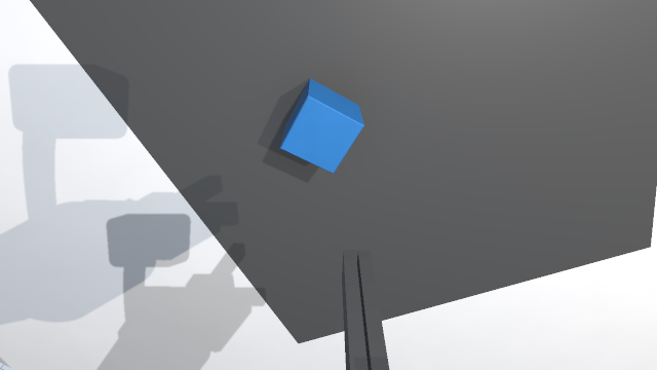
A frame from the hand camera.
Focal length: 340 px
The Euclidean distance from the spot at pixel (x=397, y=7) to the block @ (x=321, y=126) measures 8.5 cm.
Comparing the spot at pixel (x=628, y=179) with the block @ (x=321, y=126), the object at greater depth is the spot at pixel (x=628, y=179).
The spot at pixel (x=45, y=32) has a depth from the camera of 21.1 cm.
